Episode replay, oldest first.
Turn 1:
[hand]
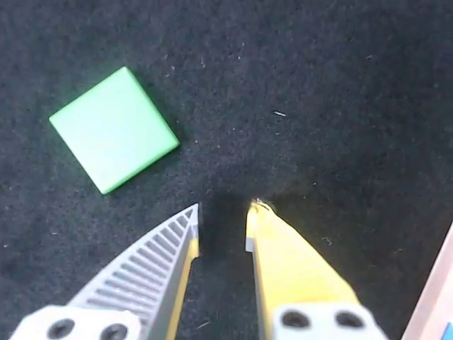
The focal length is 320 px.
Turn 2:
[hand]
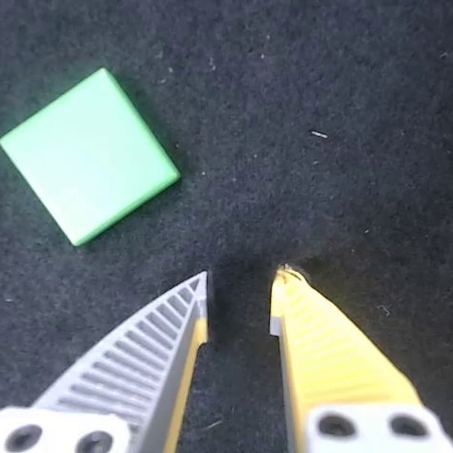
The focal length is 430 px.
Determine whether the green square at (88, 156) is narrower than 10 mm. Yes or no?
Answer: no
